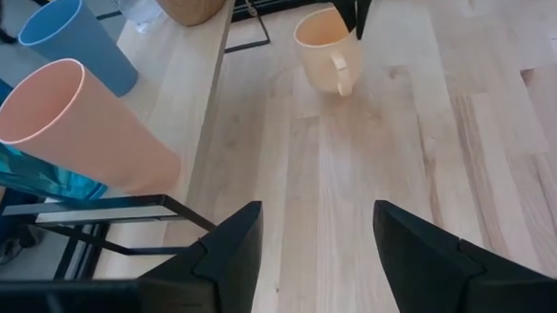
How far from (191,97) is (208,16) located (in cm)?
14.0

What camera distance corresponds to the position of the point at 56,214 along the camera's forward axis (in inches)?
13.89

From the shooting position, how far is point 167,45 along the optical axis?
453mm

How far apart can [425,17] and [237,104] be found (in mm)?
355

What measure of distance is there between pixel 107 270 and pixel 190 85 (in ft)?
1.03

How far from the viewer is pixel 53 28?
378 millimetres

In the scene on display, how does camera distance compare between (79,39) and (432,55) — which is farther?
(432,55)

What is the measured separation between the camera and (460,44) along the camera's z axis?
18.40 inches

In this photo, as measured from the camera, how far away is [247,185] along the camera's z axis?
1.535ft

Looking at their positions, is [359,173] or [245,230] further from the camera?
[359,173]

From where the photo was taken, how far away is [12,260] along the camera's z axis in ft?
5.56

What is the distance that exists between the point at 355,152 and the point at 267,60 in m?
0.27

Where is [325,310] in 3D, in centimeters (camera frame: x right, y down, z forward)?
(5.5, 17.6, 34.8)

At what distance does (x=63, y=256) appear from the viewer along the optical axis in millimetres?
501

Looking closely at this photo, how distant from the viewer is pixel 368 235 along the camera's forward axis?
0.37 meters

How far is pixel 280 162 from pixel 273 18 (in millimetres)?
349

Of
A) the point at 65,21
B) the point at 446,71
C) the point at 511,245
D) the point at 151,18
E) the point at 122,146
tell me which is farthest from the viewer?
the point at 151,18

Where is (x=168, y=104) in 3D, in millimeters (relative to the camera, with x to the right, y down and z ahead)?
(-134, -63, 386)

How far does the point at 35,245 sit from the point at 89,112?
1948 millimetres

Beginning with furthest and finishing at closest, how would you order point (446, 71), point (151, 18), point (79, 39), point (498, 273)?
point (151, 18)
point (446, 71)
point (79, 39)
point (498, 273)

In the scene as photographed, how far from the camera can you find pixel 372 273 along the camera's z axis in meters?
0.35

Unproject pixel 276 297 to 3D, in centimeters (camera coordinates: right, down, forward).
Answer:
(-0.2, 17.1, 37.3)

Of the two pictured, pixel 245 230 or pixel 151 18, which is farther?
pixel 151 18
